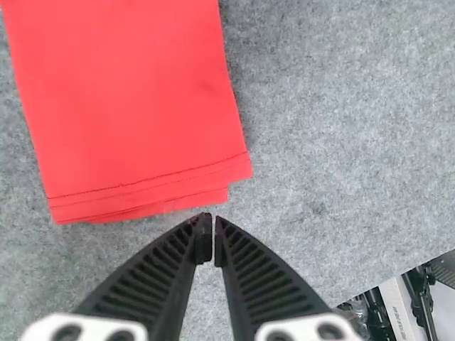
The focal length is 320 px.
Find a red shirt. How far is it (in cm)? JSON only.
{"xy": [128, 99], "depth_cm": 23.1}
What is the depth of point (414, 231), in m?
0.326
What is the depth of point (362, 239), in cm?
31.7
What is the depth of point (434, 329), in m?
1.028
